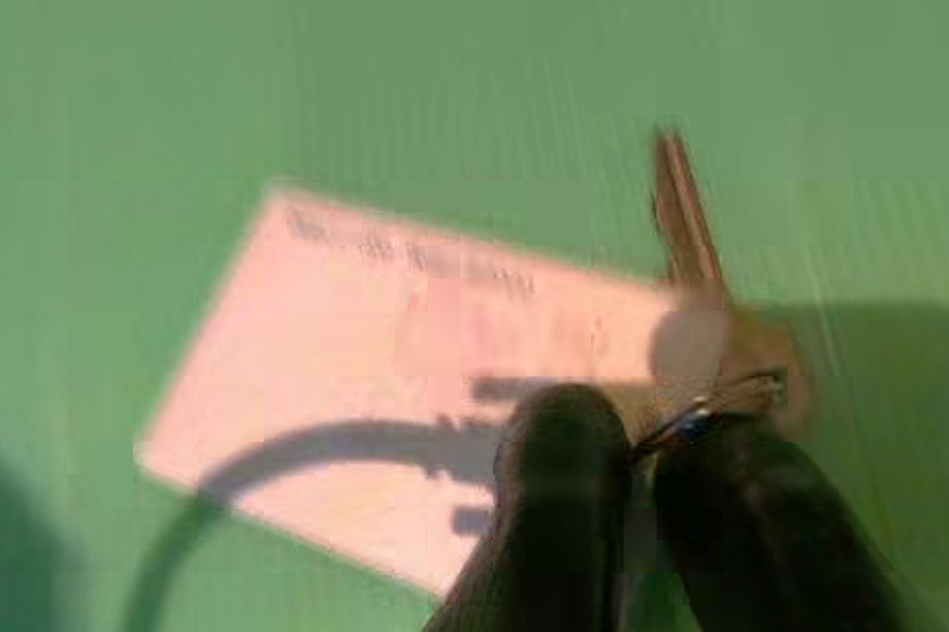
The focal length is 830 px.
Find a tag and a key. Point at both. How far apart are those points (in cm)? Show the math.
Tag: pixel (367, 352), depth ≈ 12.6 cm
Key: pixel (761, 346), depth ≈ 11.9 cm
Gap across the image ≈ 5.8 cm
Depth gap = 12.6 − 11.9 = 0.7 cm
Distance = √(gap across the image² + depth gap²) = √(5.8² + 0.7²) = 5.8 cm
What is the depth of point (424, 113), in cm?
14.1
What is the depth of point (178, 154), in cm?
14.7
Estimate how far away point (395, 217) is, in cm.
13.5
